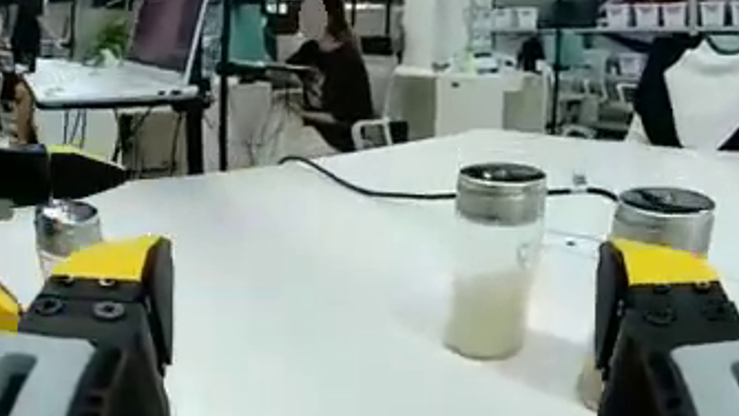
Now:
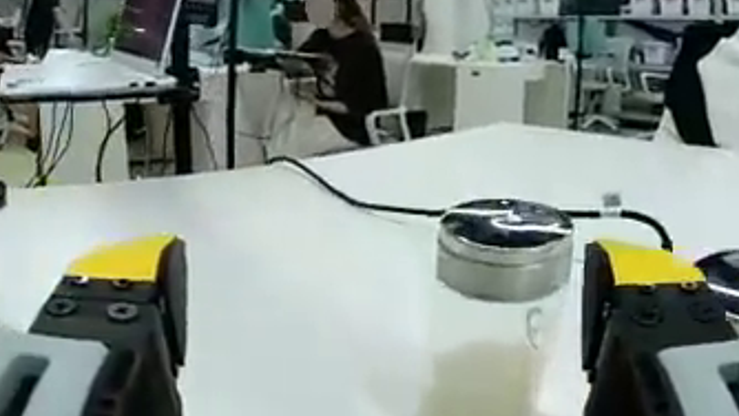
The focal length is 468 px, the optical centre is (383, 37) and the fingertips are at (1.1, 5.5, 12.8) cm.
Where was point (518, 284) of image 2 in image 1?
[511, 210]
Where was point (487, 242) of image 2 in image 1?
[490, 179]
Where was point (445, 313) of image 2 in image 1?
[460, 247]
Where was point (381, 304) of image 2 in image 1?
[398, 264]
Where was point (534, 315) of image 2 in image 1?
[523, 249]
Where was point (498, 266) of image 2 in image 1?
[497, 196]
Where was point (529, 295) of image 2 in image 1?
[519, 220]
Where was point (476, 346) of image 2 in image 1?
[482, 277]
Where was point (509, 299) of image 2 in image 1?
[505, 222]
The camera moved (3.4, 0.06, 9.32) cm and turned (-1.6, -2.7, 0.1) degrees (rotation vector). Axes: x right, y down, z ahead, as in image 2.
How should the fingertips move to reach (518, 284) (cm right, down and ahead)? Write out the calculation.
Match in image 1: (511, 210)
Lens distortion: too large to triangulate
Depth by eye: about 14.1 cm
Right of the camera: about 4.7 cm
Down from the camera: about 8.6 cm
Offset = (right, down, depth) - fingertips = (4.7, 8.6, 14.1) - (1.1, 5.5, 12.8) = (3.6, 3.1, 1.3) cm
Is that point where the fingertips would close? no
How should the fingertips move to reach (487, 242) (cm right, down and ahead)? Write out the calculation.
Match in image 1: (490, 179)
Lens distortion: large, but it mostly cancels out here
With the camera's turn undone = (490, 179) rotated by (1.6, 2.7, -0.1) degrees = (513, 166)
Disparity in y = 166 - 242 = -76 px
Pixels from centre = 166 - 37 = 129 px
Depth = (focal length * move down - pixels from centre * move ahead) / disparity = (468 * 0.06 - 129 * 9.32) / (-76) = (28.08 - 1202.28) / (-76) = -1174.2 / (-76) = 15.5 cm
Right of the camera: about 3.7 cm
Down from the camera: about 7.4 cm
Offset = (right, down, depth) - fingertips = (3.7, 7.4, 15.5) - (1.1, 5.5, 12.8) = (2.6, 1.9, 2.7) cm
Is that point where the fingertips would close? no
